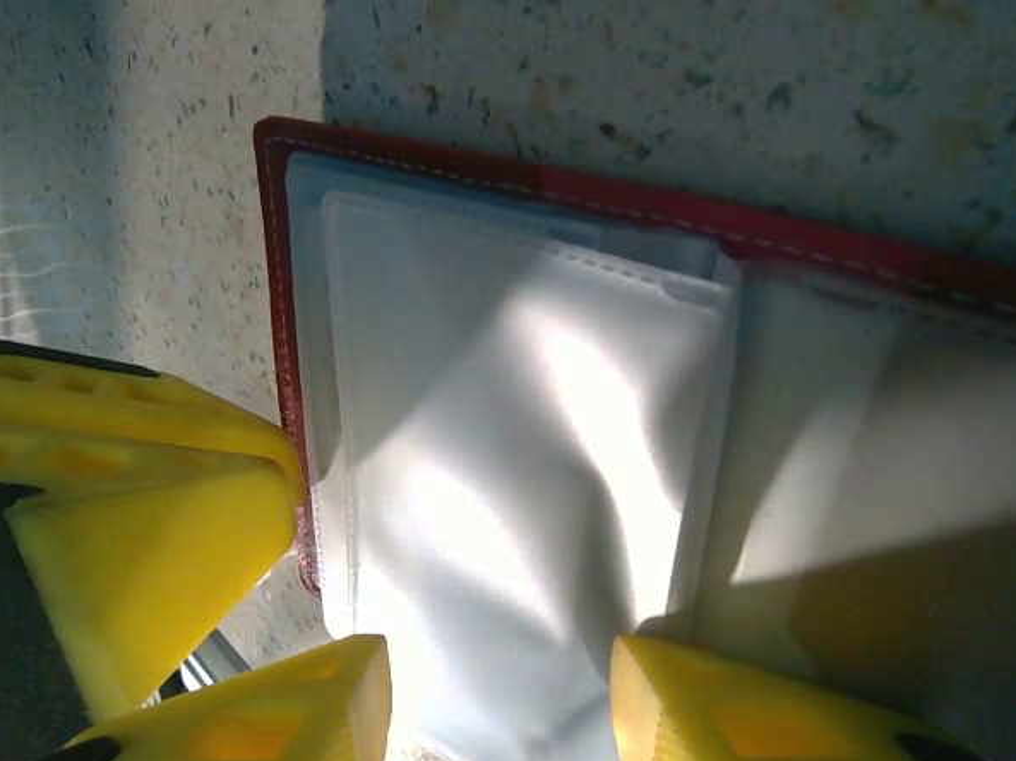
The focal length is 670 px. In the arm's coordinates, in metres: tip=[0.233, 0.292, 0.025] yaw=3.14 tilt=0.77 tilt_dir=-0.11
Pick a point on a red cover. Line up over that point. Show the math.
Red cover: pixel (991, 290)
Going straight down, the gripper lands at: (557, 625)
Error right in the picture ≈ 0.042 m
Error up in the picture ≈ 0.055 m
Picture right, in the arm's axes = (cos(yaw), sin(yaw)) = (cos(3.14), sin(3.14)) = (-1.000, 0.002)
Picture up, in the arm's axes = (-sin(yaw), cos(yaw)) = (-0.002, -1.000)
Move = error right · picture right + error up · picture up = 0.042 · (-1.000, 0.002) + 0.055 · (-0.002, -1.000) = (-0.042, -0.055) m
New position = tip + move = (0.233, 0.292) + (-0.042, -0.055) = (0.191, 0.237) m
Length of the move = √((-0.042)² + (-0.055)²) = 0.069 m
Already lined up (within 0.02 m)? 0.069 ≥ 0.02, so no
